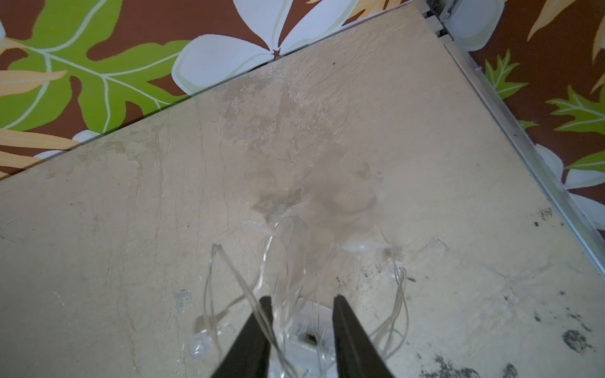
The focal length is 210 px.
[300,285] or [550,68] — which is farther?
[550,68]

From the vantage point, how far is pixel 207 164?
215mm

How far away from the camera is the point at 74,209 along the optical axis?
0.694 ft

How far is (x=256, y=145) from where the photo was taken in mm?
218

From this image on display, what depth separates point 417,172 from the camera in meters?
0.204

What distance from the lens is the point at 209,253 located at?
196mm

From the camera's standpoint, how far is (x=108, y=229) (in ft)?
0.674

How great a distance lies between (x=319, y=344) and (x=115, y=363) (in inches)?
6.91

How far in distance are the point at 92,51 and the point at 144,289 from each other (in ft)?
0.640

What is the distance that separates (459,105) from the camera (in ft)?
0.714

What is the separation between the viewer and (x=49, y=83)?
182 mm

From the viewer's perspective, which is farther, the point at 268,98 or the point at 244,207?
the point at 268,98

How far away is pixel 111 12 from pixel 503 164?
1.165 ft

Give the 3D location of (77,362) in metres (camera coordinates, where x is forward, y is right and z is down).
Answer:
(0.182, -0.192, 0.139)

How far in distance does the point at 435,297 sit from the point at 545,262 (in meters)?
0.101

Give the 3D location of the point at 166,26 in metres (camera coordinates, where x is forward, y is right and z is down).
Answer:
(0.183, -0.117, -0.130)

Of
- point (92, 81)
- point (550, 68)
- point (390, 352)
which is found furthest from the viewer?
point (550, 68)

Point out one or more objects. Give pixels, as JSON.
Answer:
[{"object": "string lights", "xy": [271, 241]}]
